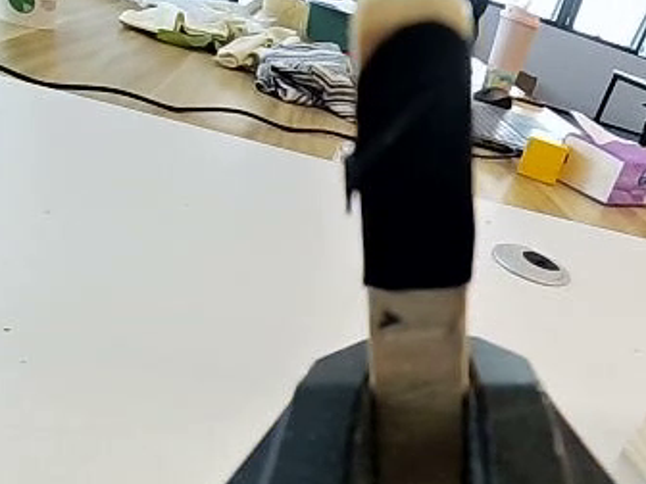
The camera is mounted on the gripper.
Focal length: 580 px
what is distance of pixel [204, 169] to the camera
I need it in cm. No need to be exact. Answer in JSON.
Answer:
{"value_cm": 44}
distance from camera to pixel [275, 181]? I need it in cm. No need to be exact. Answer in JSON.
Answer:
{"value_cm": 45}
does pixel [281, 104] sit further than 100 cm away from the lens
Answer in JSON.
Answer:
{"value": false}
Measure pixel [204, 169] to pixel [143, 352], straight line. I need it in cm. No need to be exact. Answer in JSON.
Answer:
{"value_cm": 22}
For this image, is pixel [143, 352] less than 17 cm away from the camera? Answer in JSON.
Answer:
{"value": false}
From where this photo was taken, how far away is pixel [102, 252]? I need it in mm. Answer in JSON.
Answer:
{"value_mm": 303}
